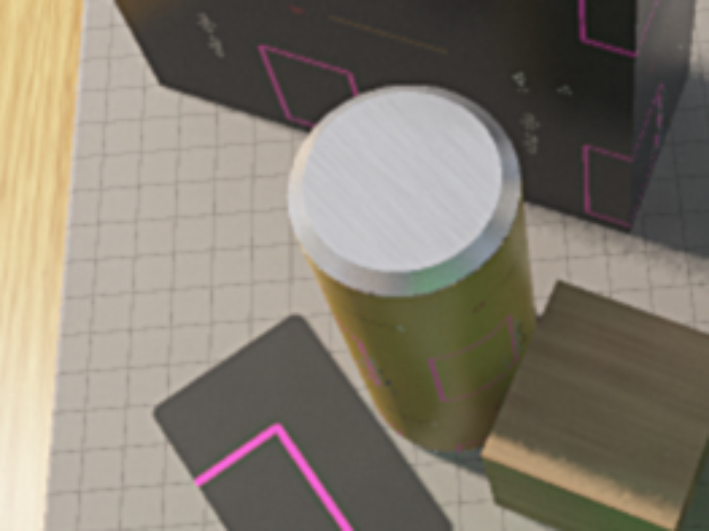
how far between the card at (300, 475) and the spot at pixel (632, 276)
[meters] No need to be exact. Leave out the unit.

0.12

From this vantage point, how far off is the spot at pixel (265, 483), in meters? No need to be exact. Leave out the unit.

0.45

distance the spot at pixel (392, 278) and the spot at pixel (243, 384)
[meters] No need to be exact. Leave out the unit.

0.15

